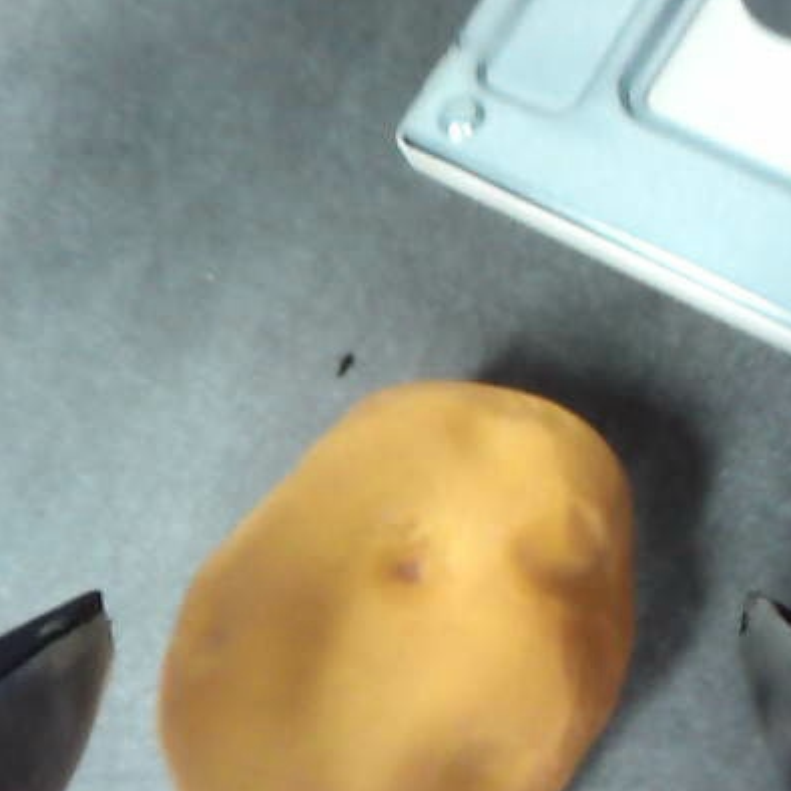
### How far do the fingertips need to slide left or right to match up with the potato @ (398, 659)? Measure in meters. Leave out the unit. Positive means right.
-0.004

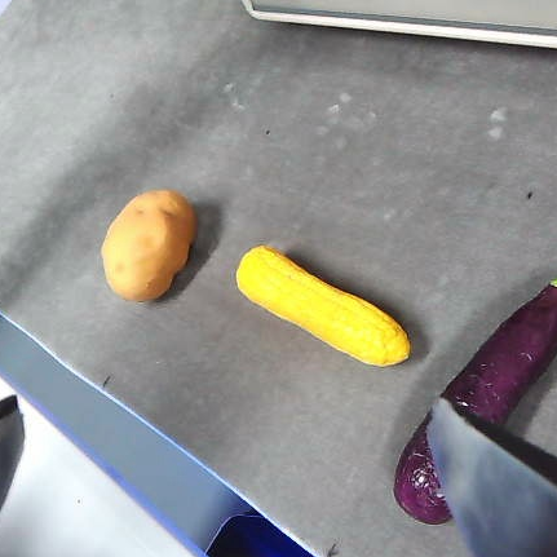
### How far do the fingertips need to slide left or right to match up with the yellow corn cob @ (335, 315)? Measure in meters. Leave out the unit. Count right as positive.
+0.065

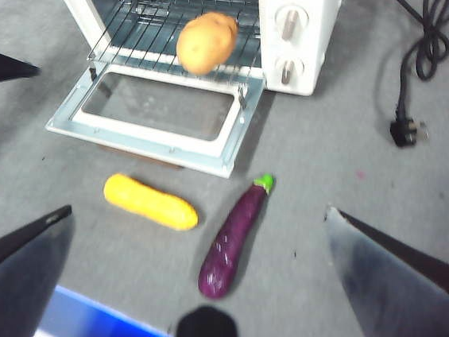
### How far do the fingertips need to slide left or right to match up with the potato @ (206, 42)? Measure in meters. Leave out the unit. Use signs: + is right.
+0.007

